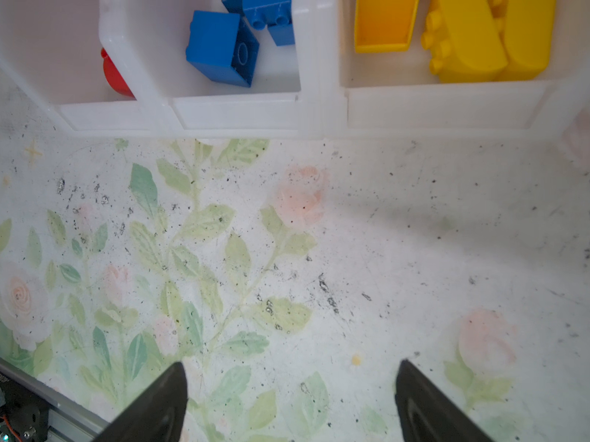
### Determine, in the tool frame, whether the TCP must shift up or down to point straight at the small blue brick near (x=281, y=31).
Up.

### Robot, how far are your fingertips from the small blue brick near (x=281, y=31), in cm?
19.8 centimeters.

